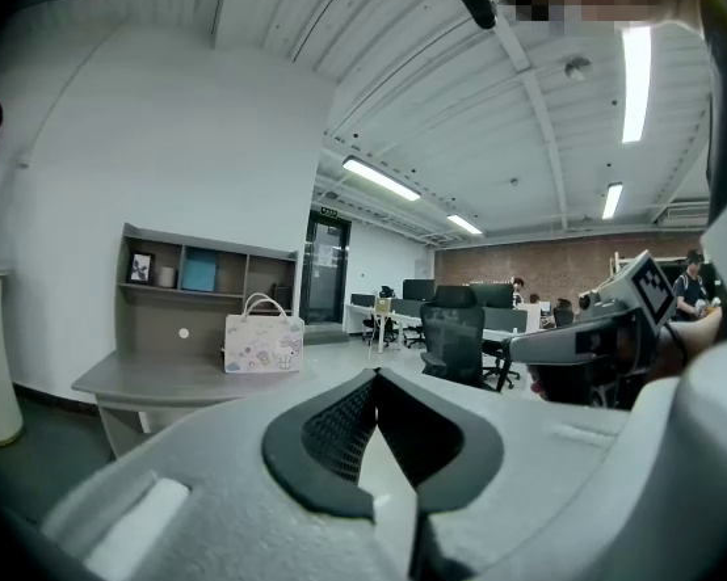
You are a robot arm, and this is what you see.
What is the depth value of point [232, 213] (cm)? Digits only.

94.9

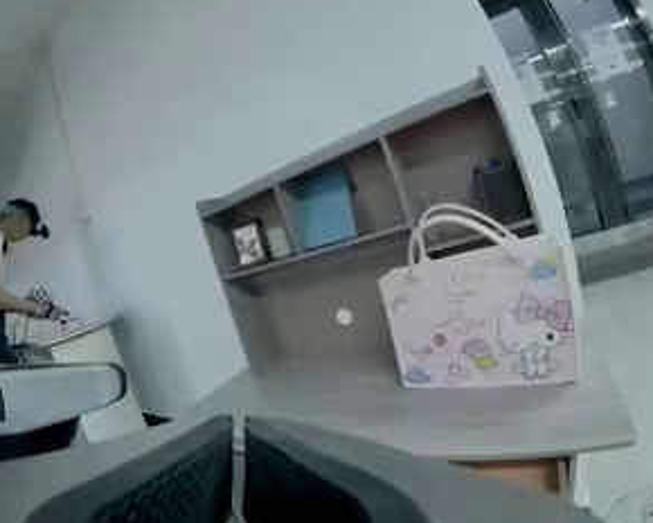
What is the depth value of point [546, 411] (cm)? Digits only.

52.1

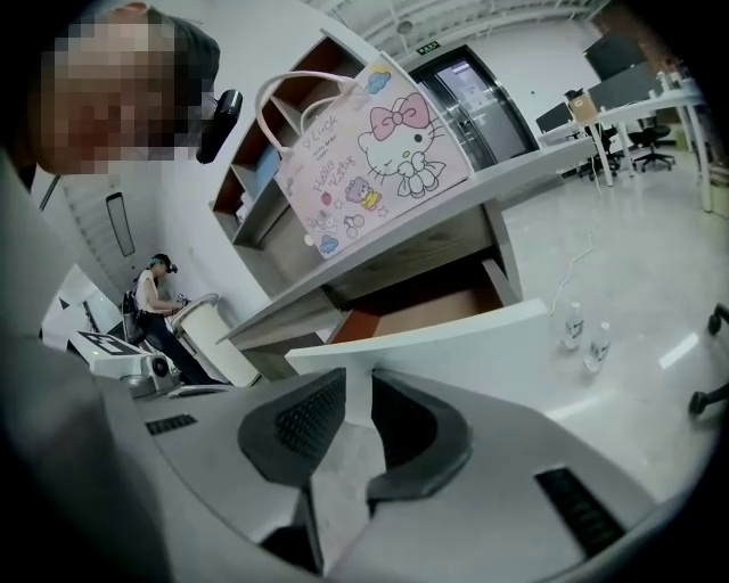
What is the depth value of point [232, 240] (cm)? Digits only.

69.2

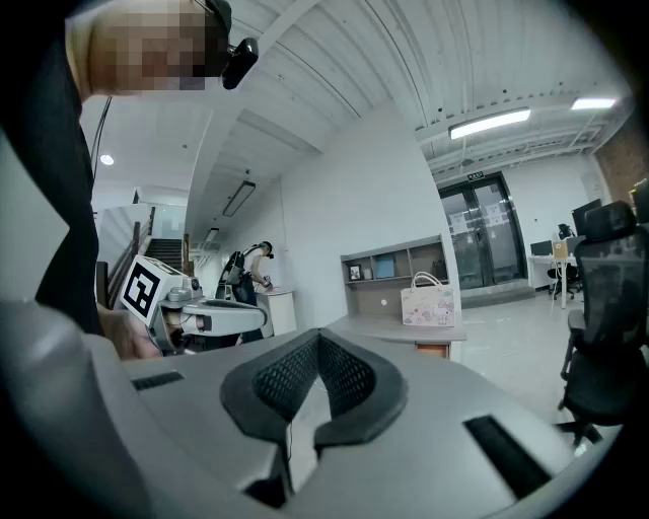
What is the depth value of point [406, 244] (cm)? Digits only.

115.8

